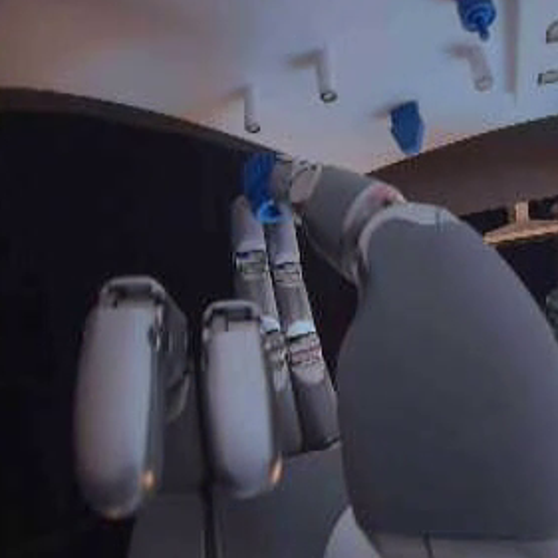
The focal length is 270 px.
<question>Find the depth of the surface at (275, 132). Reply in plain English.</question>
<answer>Looking through the camera, the surface at (275, 132) is about 17.0 centimeters away.</answer>
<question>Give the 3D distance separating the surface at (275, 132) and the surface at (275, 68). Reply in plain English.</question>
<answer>Between the surface at (275, 132) and the surface at (275, 68), the distance is 5.5 centimeters.</answer>
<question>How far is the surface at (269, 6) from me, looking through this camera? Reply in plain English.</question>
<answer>The camera depth at the surface at (269, 6) is 8.2 centimeters.</answer>
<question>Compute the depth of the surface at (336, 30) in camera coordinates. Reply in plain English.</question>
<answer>The surface at (336, 30) sits 9.3 centimeters from the camera.</answer>
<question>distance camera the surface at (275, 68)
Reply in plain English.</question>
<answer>Relative to the camera, the surface at (275, 68) sits at a depth of 11.5 centimeters.</answer>
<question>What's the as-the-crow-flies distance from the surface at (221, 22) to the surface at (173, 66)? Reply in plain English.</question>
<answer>From the surface at (221, 22) to the surface at (173, 66) it is 3.0 centimeters.</answer>
